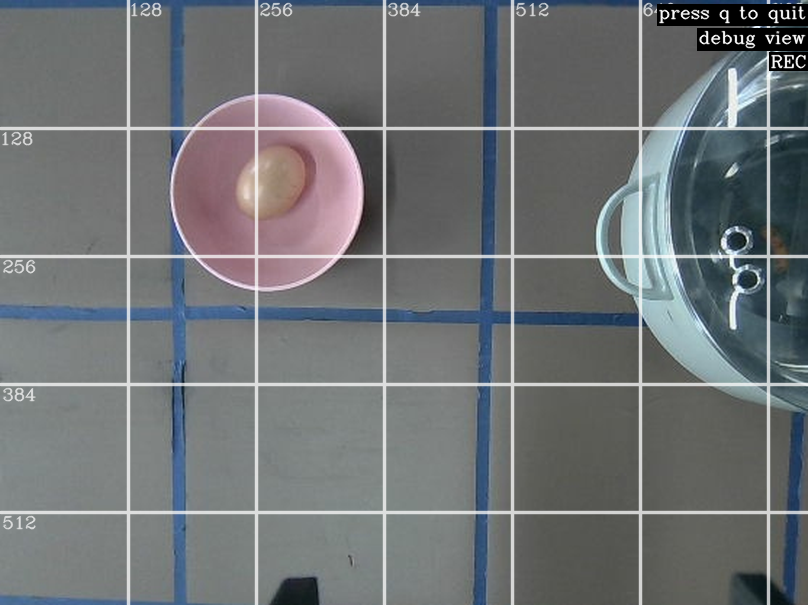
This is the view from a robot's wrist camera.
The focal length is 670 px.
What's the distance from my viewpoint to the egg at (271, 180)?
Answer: Approximately 49.5cm
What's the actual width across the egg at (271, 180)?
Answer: Approximately 6.0cm
